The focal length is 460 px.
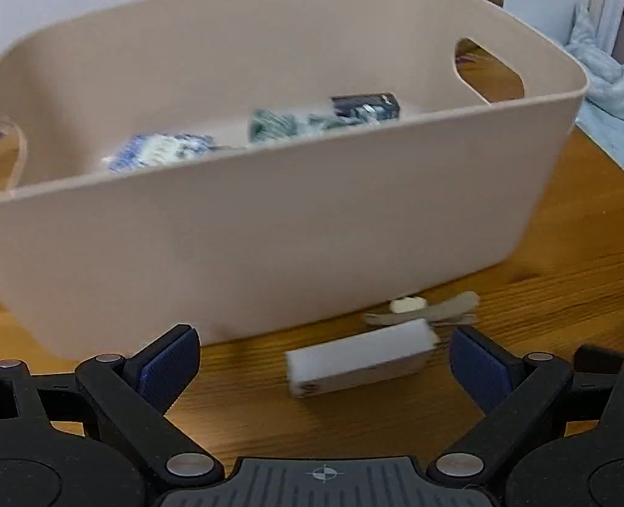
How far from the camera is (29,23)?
455mm

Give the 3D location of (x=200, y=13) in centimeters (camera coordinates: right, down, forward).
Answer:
(-7.5, -15.7, 26.6)

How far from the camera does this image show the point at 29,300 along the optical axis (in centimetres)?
15.2

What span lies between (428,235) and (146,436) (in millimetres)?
141

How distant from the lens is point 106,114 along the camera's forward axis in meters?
0.294

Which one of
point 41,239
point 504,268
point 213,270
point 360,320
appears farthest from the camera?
point 504,268

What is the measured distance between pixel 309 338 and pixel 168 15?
0.725 ft

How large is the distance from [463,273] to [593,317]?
0.083 m

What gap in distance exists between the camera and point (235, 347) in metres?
0.214

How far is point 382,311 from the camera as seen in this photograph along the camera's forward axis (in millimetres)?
221

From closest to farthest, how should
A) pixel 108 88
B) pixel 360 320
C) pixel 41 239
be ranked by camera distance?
pixel 41 239 → pixel 360 320 → pixel 108 88

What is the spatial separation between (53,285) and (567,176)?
33.1 centimetres

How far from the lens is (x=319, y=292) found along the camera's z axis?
0.190 metres

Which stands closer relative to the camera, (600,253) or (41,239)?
(41,239)

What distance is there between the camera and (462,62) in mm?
435

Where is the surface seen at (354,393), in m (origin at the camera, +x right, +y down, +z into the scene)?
(0.019, 0.063, 0.199)

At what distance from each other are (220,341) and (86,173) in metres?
0.186

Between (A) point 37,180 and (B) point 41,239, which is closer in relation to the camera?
(B) point 41,239

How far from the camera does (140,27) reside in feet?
0.853

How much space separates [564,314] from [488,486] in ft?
0.641

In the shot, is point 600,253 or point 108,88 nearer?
point 600,253

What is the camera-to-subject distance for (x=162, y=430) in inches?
2.85

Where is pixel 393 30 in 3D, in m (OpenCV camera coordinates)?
(0.059, -0.162, 0.302)
